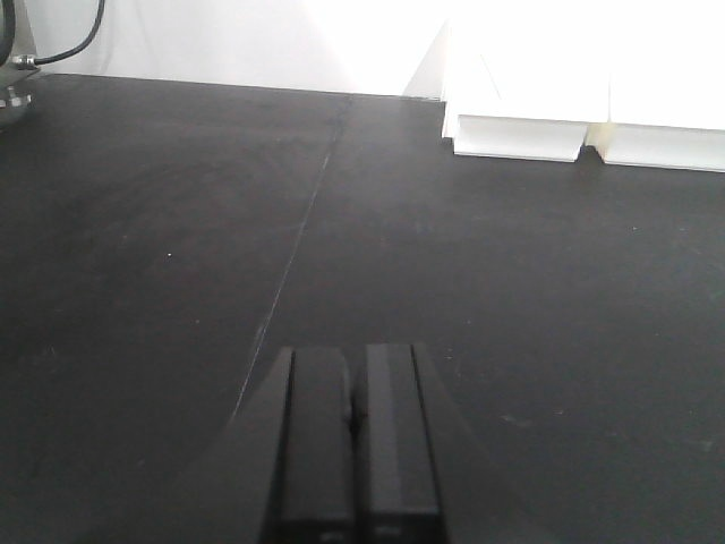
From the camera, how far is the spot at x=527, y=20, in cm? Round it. 72 cm
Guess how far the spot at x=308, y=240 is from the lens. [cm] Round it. 46 cm
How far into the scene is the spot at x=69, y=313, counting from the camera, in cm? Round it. 38 cm
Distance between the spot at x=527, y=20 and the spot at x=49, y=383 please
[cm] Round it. 67 cm
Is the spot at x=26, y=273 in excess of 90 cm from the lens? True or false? false
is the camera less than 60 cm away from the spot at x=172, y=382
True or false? true
